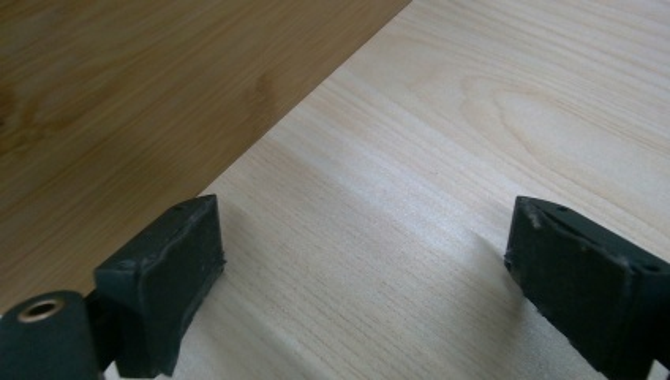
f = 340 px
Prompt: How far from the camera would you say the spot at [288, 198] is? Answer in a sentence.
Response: The spot at [288, 198] sits about 11.1 centimetres away.

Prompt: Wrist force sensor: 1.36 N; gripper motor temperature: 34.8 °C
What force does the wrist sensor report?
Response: 1.36 N

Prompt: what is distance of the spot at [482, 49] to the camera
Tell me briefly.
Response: 14.5 centimetres, roughly.

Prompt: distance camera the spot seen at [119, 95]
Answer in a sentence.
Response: The spot seen at [119, 95] sits about 7.1 centimetres away.

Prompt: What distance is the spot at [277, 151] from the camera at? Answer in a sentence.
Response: The spot at [277, 151] sits about 12.0 centimetres away.

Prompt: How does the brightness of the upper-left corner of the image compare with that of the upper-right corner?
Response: The upper-left corner is noticeably darker than the upper-right corner.

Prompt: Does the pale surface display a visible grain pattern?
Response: Yes, a grain pattern is visible on the pale surface.

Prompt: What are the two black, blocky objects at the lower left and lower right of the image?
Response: The gripper's jaws

